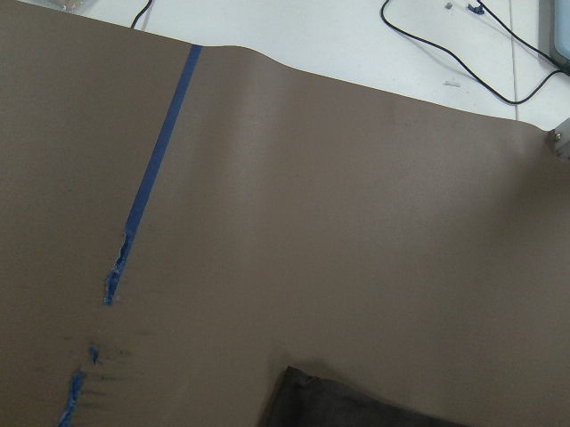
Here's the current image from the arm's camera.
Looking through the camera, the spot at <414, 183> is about 38 cm away.
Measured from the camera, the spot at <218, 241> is 33 cm away.
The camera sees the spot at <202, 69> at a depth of 39 cm.
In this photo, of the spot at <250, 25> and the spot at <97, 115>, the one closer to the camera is the spot at <97, 115>.
